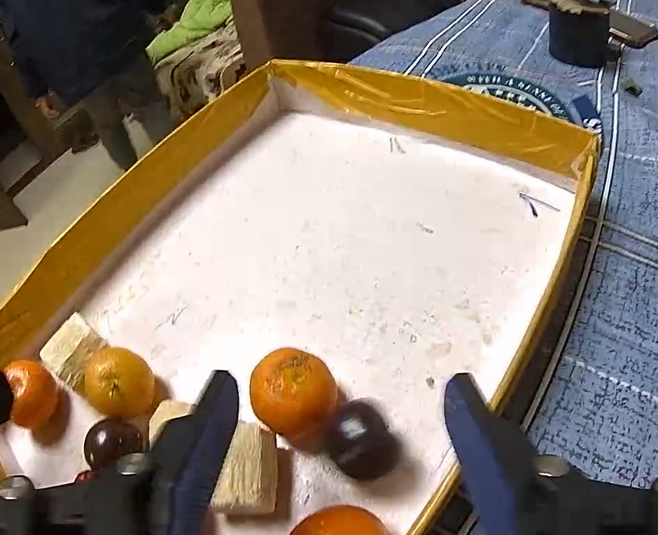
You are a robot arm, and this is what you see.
### what depth is the surface at (172, 360) at
Report lengths in inches. Return JSON.
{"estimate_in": 8}

### Not the pixel distance, the real one: how far is the surface at (93, 309) from the surface at (608, 195) in inches? Return JSON.
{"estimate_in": 12}

### Now determine: the surface at (174, 165) or the surface at (34, 369), which is farther from the camera? Return JSON.
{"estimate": "surface at (174, 165)"}

### What's the spatial distance between the surface at (169, 61) and the surface at (174, 165) in inches? Return JSON.
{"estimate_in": 72}

### depth from camera for the surface at (608, 195)
Report lengths in inches. Return JSON.
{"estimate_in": 8}

### How far away from the viewer does the surface at (183, 531) sit in inches? Return JSON.
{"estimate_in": 3}

